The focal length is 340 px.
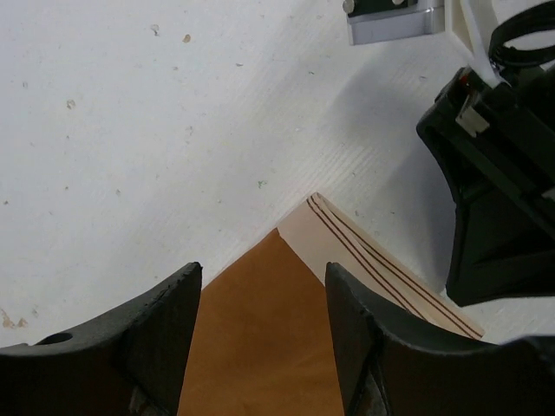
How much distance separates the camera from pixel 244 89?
24.5 cm

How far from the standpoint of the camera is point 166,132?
0.834 ft

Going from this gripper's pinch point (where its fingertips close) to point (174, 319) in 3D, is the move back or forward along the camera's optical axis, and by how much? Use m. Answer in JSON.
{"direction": "back", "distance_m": 0.041}

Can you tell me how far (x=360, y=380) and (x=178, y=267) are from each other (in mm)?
189

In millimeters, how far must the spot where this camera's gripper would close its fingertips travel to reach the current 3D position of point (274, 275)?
82

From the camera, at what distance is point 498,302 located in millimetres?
215

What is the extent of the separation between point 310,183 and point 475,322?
0.142 meters

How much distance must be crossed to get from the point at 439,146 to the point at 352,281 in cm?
6.8

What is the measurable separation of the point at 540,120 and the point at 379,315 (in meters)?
0.082

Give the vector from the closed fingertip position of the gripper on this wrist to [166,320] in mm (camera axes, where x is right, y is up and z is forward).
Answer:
(-26, -8, -50)

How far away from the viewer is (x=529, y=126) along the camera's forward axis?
0.354ft

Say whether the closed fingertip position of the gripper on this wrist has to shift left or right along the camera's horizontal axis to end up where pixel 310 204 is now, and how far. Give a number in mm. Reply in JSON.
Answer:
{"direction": "right", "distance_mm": 26}

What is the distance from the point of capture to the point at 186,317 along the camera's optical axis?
4.79 inches

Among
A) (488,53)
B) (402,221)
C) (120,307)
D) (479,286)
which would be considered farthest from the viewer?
(402,221)

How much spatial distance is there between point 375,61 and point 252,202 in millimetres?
130

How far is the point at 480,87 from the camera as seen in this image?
0.121 meters

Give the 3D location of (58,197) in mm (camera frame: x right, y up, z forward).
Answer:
(-179, 11, 267)

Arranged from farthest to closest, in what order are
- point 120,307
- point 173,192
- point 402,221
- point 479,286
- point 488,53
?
point 173,192 > point 402,221 > point 479,286 > point 488,53 > point 120,307

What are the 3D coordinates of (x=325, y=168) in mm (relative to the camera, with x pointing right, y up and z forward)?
(29, 29, 235)

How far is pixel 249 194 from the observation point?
9.57 inches

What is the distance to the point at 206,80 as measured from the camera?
0.821 ft

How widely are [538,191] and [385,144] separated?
0.380ft

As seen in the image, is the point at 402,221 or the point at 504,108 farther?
the point at 402,221

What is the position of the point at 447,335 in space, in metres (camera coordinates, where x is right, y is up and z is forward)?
(0.036, -0.027, 0.073)

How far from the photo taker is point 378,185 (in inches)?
9.01

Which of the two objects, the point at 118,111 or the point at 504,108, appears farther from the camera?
the point at 118,111
